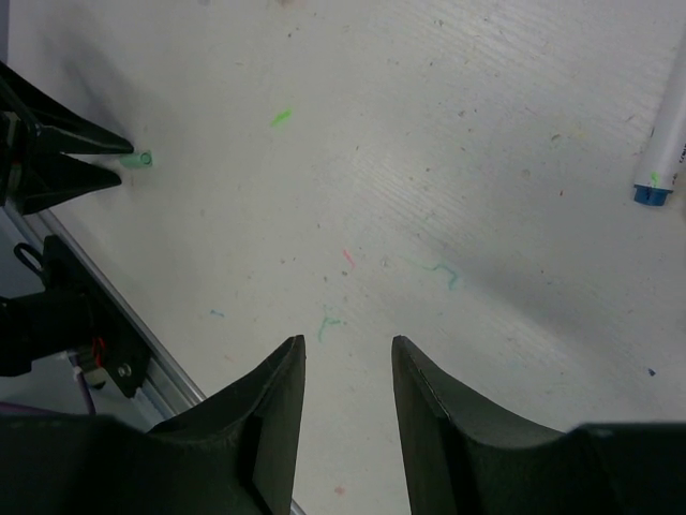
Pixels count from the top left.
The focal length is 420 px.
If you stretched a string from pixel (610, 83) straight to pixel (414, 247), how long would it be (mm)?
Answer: 112 millimetres
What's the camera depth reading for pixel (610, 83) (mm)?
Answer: 165 millimetres
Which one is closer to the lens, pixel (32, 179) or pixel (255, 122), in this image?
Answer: Pixel (255, 122)
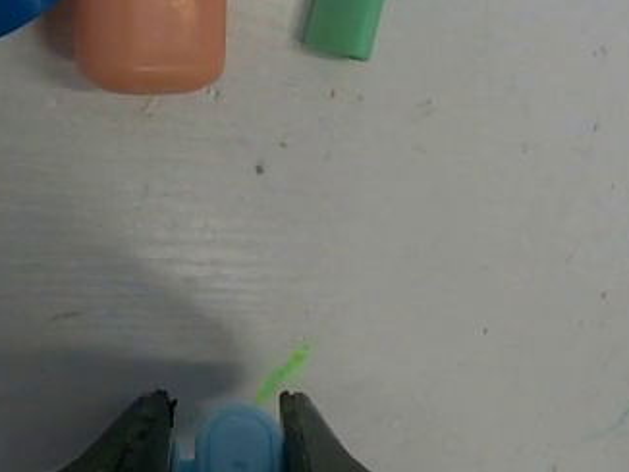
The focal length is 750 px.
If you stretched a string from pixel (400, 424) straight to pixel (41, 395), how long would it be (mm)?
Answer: 91 millimetres
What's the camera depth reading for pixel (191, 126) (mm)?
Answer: 135 millimetres
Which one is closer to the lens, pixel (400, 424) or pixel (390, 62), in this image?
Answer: Pixel (390, 62)
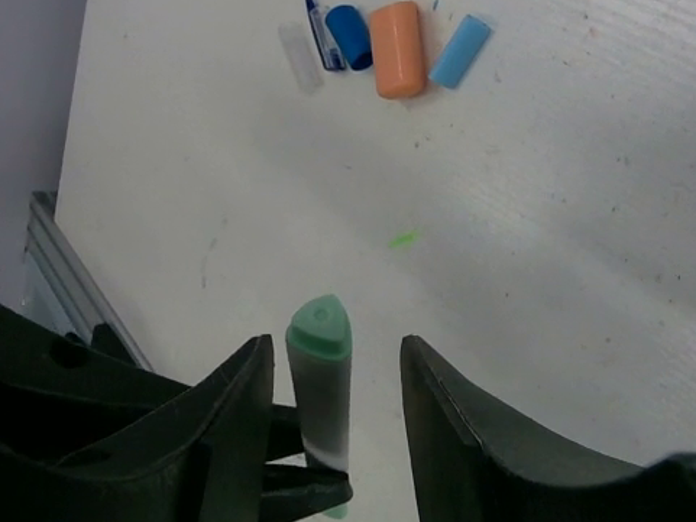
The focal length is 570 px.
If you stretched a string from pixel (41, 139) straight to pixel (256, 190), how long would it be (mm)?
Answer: 354 millimetres
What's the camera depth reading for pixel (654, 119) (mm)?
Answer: 198 millimetres
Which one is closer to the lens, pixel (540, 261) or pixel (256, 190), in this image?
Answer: Pixel (540, 261)
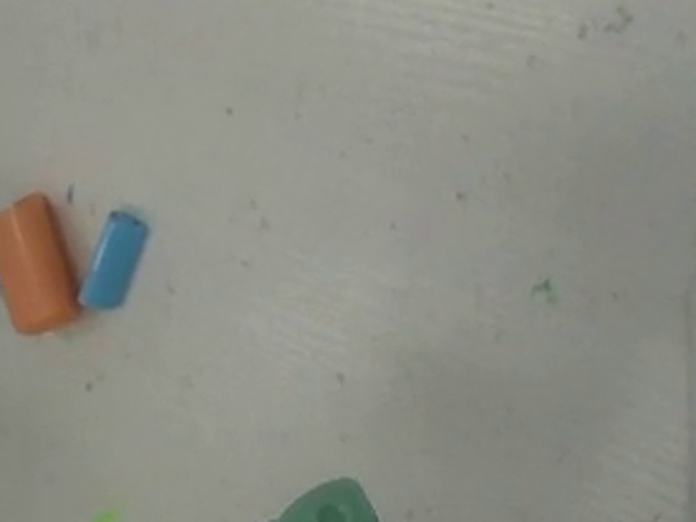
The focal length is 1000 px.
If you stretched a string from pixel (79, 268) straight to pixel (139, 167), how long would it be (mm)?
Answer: 41 millimetres
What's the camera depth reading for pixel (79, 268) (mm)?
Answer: 323 millimetres
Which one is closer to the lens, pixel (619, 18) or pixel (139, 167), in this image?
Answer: Pixel (619, 18)
